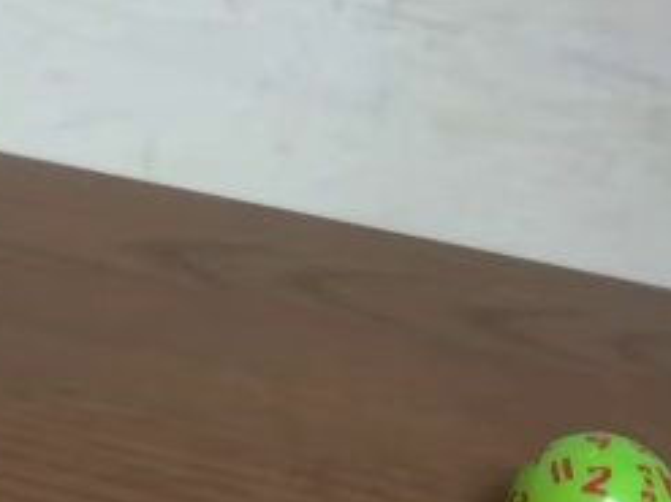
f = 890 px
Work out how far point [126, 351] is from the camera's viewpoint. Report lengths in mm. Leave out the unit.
421
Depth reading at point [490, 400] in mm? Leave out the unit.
466
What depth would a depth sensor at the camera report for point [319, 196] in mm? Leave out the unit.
604
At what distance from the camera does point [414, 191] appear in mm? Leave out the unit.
606
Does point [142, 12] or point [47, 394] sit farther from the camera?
point [142, 12]
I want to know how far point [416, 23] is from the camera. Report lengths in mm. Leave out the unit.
555
